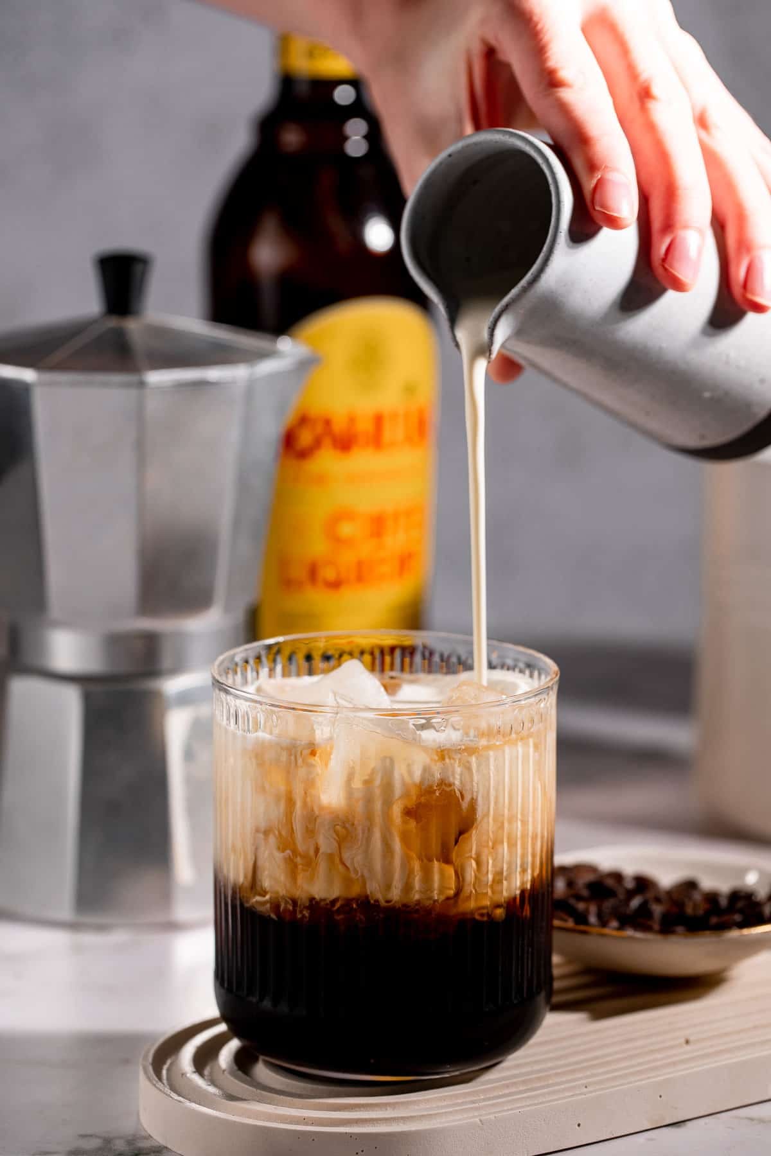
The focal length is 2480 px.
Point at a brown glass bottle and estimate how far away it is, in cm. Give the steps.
Pixel: (357, 336)
Edges: (302, 40), (362, 628)
Size in pixels = √((362 - 302)² + (628 - 40)²) = 591 px
Actual size ≈ 20.3 cm
Depth = focal length × actual size / size in pixels = 2480 × 20.3 / 591 = 85.2 cm
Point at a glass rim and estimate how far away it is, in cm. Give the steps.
Pixel: (381, 712)
Edges: (212, 674), (558, 677)
Size in pixels = √((558 - 212)² + (677 - 674)²) = 346 px
Actual size ≈ 8.3 cm
Depth = focal length × actual size / size in pixels = 2480 × 8.3 / 346 = 59.5 cm
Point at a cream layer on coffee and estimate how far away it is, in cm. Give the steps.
Pixel: (386, 794)
Edges: (218, 801), (552, 785)
Size in pixels = √((552 - 218)² + (801 - 785)²) = 334 px
Actual size ≈ 7.8 cm
Depth = focal length × actual size / size in pixels = 2480 × 7.8 / 334 = 57.9 cm
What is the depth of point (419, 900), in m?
0.57
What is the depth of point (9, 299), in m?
1.03
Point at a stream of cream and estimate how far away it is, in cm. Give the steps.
Pixel: (475, 446)
Edges: (475, 297), (482, 682)
Size in pixels = √((482 - 475)² + (682 - 297)²) = 385 px
Actual size ≈ 9.7 cm
Depth = focal length × actual size / size in pixels = 2480 × 9.7 / 385 = 62.5 cm
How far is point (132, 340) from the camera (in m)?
0.72
